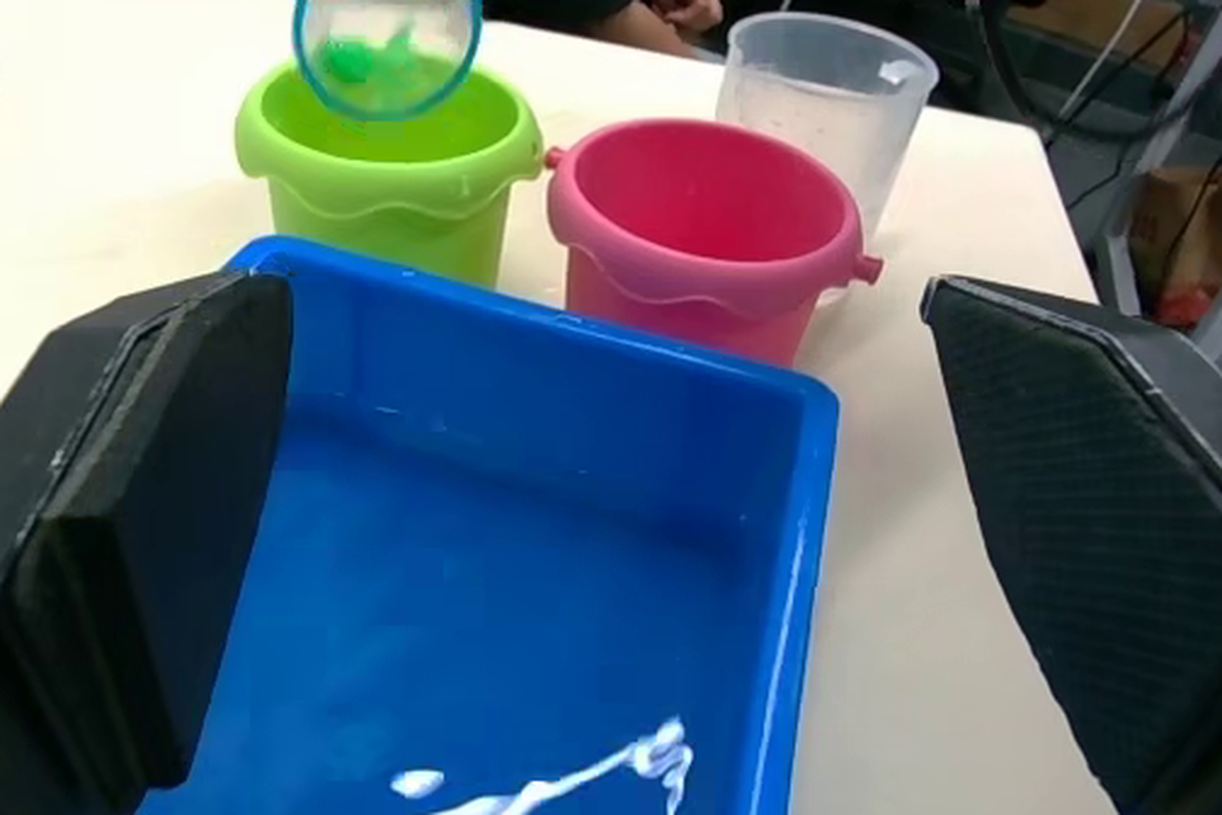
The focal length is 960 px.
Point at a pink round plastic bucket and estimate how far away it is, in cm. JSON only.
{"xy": [709, 234], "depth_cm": 38.0}
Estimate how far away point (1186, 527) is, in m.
0.061
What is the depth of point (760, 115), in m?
0.366
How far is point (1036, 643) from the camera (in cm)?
7.9
